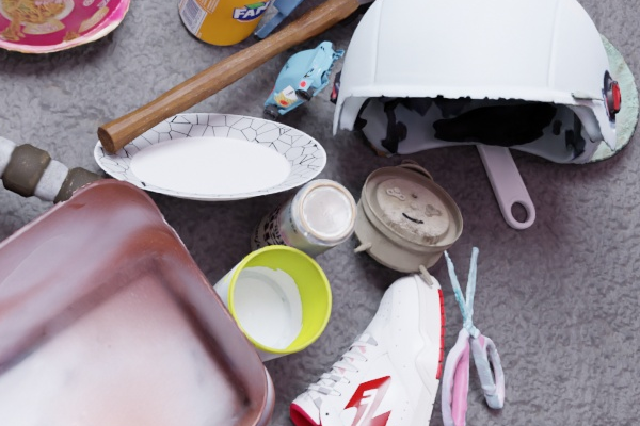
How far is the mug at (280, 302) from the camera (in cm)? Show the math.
Endpoints: (246, 255), (312, 343)
True span ~ 9.0 cm
Apparent span = sqrt((312 - 246)**2 + (343 - 255)**2) = 110 px
Focal length ~ 980 px
Distance = focal length * true span / apparent span = 980 * 9.0 / 110 = 80.2 cm
